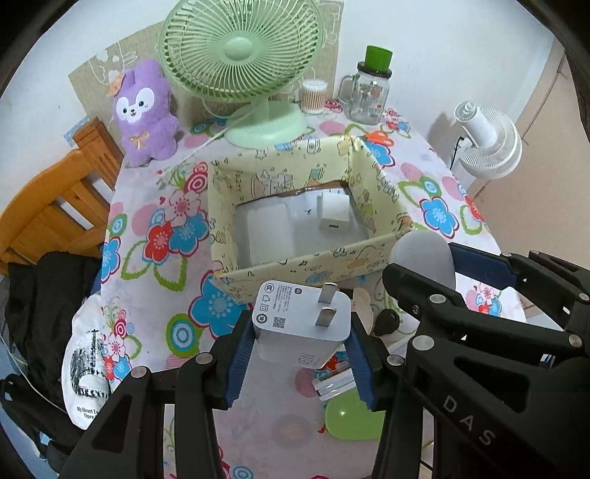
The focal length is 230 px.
Ranking pixel (469, 163) and pixel (304, 167) by distance from the camera, which comes out farther?
pixel (469, 163)

What's the distance to pixel (257, 122) from the camera position?
about 383mm

Which has the lower depth value, pixel (236, 164) or pixel (236, 192)?
pixel (236, 164)

How far off is pixel (363, 446) from whoever took this picture?
about 196mm

What's the distance to pixel (402, 194) from the camera position?
about 345mm

I want to know how far pixel (402, 194) is from pixel (257, 122).
about 303mm

